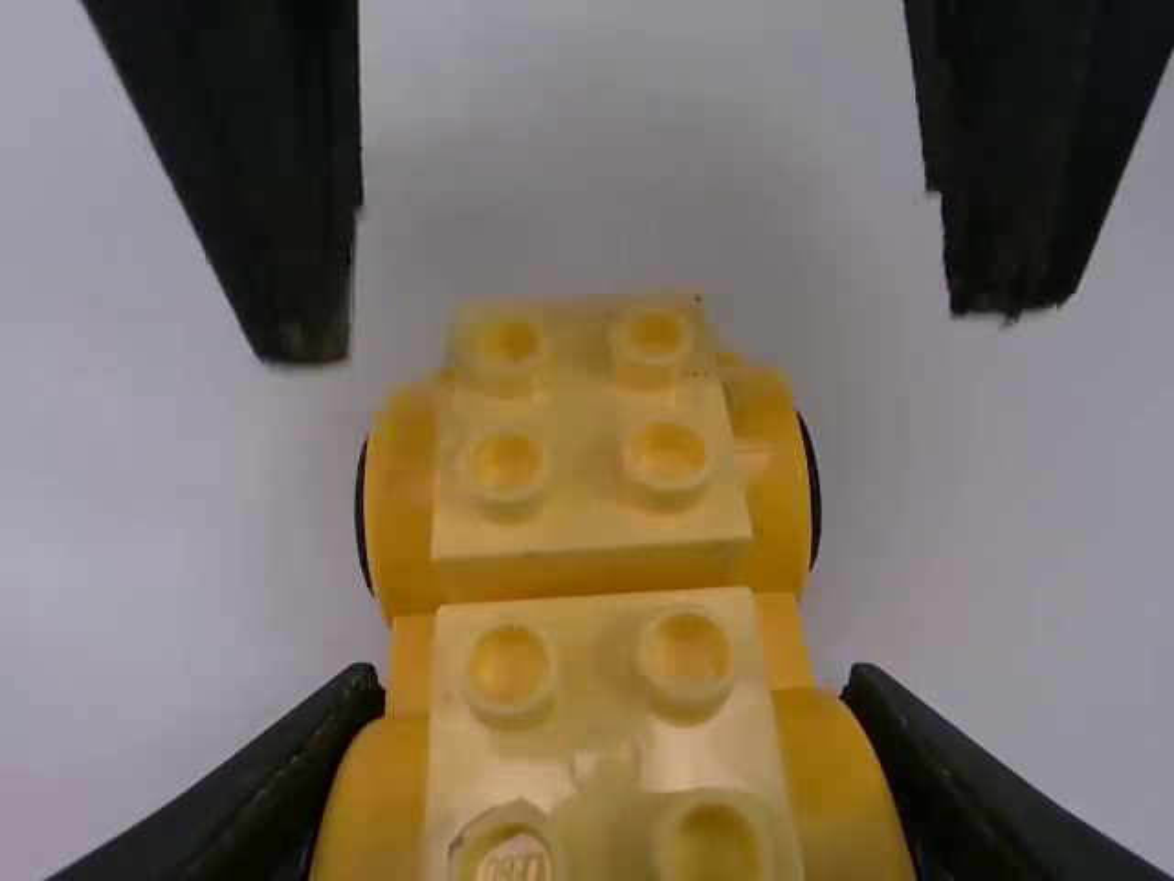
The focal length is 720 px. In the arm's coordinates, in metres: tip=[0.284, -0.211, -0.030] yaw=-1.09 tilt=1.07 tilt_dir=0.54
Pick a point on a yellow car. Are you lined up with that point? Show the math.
Yellow car: pixel (595, 531)
Where the gripper would land if it went straight down: (606, 707)
Error right in the image ~ 0.002 m
Error up in the image ~ 0.010 m
Image right, in the arm's axes = (cos(yaw), sin(yaw)) = (cos(-1.09), sin(-1.09)) = (0.462, -0.887)
Image up, in the arm's axes = (-sin(yaw), cos(yaw)) = (0.887, 0.462)
Move = error right * image right + error up * image up = 0.002 * (0.462, -0.887) + 0.010 * (0.887, 0.462) = (0.010, 0.003) m
Target = tip + move = (0.284, -0.211) + (0.010, 0.003) = (0.294, -0.208) m
Length of the move = sqrt(0.010**2 + 0.003**2) = 0.010 m
Lined up (within 0.02 m)? 0.010 < 0.02, so yes
